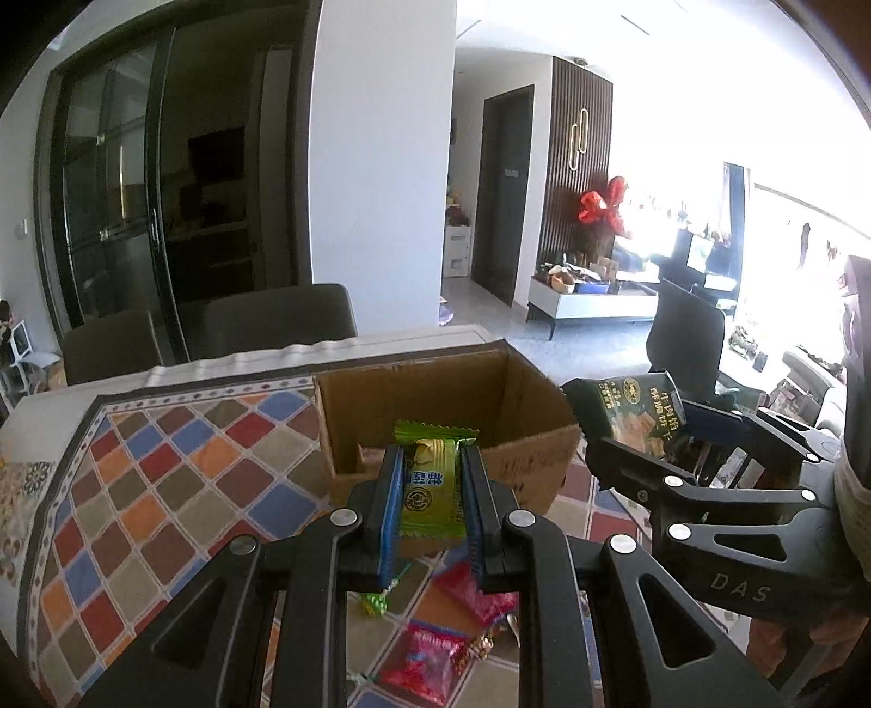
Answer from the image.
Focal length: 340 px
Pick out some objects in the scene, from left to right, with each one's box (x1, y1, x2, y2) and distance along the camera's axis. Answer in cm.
- dark chair: [203, 284, 357, 358], 70.2 cm
- cardboard box: [315, 341, 580, 514], 26.1 cm
- white drawer unit: [443, 226, 471, 277], 359.8 cm
- white drawer unit: [528, 278, 658, 339], 262.6 cm
- red balloon: [578, 191, 607, 224], 221.7 cm
- cardboard box: [596, 257, 618, 282], 243.9 cm
- red balloon: [605, 207, 625, 235], 221.0 cm
- red balloon: [607, 176, 627, 208], 223.0 cm
- dark chair: [646, 280, 725, 402], 108.4 cm

